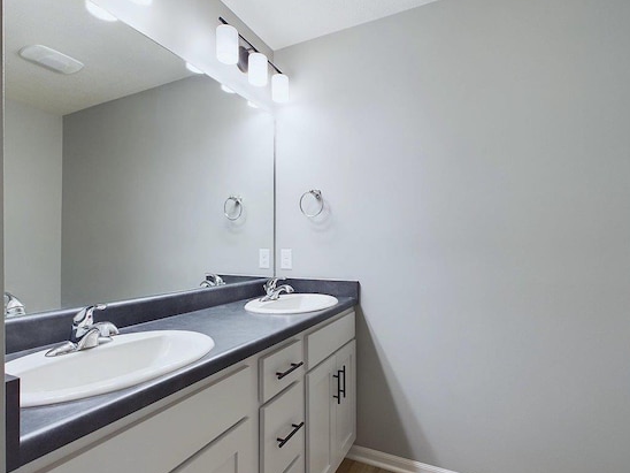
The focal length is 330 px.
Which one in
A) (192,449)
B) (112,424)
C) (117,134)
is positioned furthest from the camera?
(117,134)

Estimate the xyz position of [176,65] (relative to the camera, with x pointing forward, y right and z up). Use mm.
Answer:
(1505, -603, 747)

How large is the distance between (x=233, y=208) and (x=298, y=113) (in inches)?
28.0

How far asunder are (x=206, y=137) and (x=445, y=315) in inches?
59.0

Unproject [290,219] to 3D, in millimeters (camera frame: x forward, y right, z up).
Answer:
(2023, -146, 102)

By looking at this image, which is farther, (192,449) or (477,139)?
(477,139)

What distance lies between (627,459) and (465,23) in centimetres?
206

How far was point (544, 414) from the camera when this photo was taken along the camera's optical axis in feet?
4.63

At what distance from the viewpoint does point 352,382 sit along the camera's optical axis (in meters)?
1.75

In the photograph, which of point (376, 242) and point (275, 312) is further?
point (376, 242)

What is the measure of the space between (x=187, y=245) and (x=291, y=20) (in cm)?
134

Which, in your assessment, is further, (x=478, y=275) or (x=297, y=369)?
(x=478, y=275)

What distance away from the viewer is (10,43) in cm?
97

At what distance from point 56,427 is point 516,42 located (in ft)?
6.73

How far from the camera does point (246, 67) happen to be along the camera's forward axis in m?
1.90

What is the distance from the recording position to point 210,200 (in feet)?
5.65

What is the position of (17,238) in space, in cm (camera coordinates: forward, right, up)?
(97, -84, -1)

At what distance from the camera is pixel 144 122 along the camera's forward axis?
140 centimetres

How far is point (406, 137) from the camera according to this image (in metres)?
1.73

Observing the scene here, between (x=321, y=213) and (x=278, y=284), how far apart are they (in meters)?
0.50

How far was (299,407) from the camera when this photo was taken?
124cm

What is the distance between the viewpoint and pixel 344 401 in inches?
64.4

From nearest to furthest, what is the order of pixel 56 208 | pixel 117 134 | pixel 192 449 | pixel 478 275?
pixel 192 449
pixel 56 208
pixel 117 134
pixel 478 275
